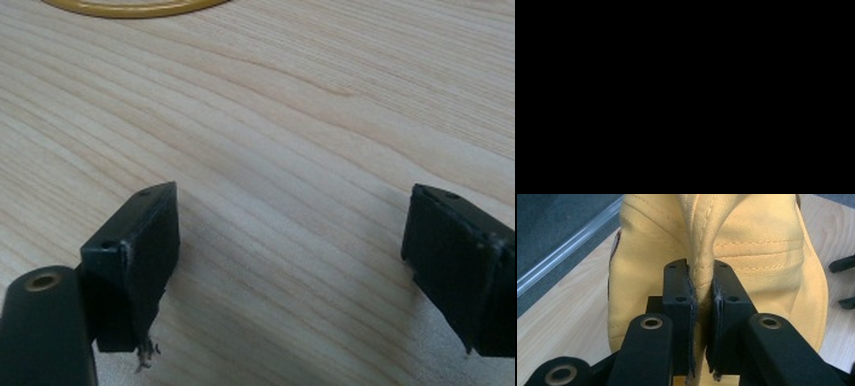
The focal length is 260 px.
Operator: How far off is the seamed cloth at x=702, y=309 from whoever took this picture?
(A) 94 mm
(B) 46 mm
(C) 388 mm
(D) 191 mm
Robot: (A) 94 mm
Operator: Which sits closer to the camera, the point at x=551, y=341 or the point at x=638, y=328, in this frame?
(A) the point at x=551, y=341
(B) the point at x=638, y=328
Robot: (B) the point at x=638, y=328
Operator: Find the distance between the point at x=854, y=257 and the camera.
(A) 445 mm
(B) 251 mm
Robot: (A) 445 mm
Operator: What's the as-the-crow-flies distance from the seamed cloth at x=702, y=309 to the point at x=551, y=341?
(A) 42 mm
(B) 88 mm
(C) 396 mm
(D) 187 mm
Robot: (C) 396 mm
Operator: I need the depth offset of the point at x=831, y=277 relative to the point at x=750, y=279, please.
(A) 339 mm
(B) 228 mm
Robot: (A) 339 mm
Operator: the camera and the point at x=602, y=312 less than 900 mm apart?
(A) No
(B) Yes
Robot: (B) Yes
